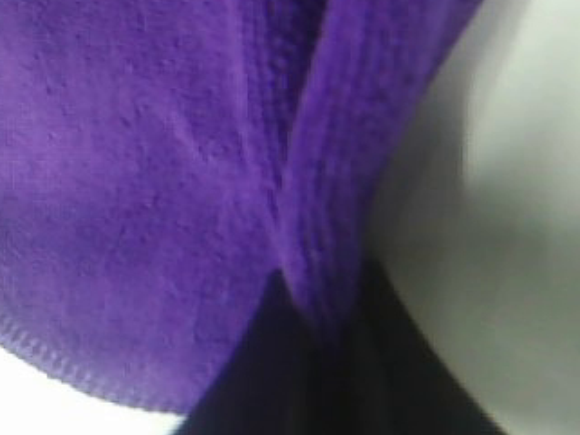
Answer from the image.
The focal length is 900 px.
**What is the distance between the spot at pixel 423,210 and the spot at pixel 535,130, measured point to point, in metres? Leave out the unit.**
0.020

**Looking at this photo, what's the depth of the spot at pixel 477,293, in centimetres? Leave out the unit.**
10.8

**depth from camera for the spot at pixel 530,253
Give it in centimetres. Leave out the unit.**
10.0

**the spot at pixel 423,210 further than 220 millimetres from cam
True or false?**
false

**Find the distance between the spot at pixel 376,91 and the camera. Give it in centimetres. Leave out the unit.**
9.8

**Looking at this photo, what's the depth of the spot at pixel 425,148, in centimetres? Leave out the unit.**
10.3

